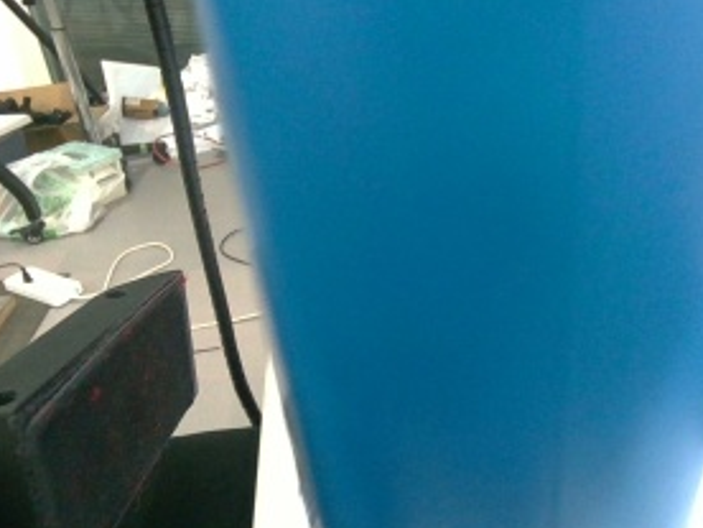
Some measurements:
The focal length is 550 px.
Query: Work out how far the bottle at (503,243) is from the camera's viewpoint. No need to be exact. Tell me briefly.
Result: It's 5 cm away.
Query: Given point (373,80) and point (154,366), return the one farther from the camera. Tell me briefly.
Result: The more distant is point (154,366).
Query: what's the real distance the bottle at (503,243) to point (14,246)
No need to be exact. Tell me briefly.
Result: Roughly 247 cm in a straight line.
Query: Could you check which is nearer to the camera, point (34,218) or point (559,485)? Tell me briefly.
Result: Point (559,485) is closest.
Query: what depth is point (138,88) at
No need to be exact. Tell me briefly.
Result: That's 314 cm.
